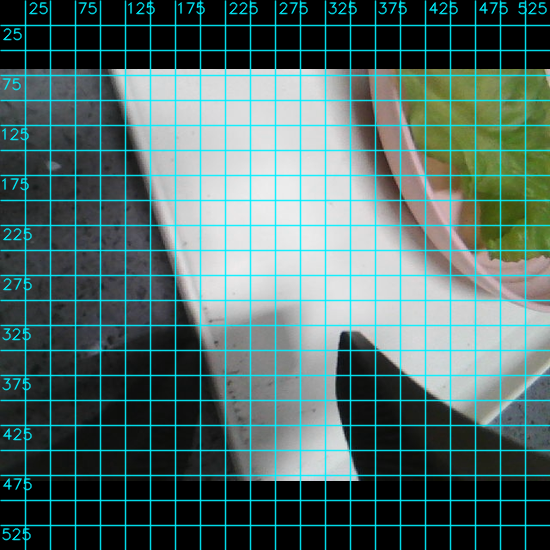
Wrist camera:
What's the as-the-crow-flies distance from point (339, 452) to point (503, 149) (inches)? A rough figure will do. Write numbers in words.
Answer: Five inches
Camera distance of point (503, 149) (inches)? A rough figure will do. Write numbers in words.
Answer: Seven inches
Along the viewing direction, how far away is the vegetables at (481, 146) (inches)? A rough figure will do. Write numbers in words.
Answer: Seven inches
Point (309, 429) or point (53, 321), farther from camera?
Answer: Point (309, 429)
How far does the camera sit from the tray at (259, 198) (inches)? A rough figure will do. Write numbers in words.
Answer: Six inches
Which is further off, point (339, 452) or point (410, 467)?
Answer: Point (339, 452)
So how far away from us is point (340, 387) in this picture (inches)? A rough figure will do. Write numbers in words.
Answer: Five inches
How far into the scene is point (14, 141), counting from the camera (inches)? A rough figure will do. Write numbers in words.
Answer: Four inches
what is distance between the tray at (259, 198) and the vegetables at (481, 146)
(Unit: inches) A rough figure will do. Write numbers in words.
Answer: Four inches
